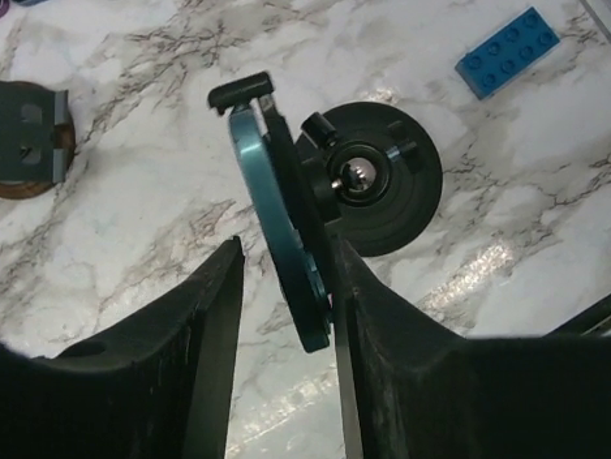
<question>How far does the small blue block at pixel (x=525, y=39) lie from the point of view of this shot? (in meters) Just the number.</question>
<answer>0.35</answer>
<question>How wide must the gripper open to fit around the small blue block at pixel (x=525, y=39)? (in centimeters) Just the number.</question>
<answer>3</answer>
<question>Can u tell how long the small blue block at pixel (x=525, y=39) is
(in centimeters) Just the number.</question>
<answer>7</answer>
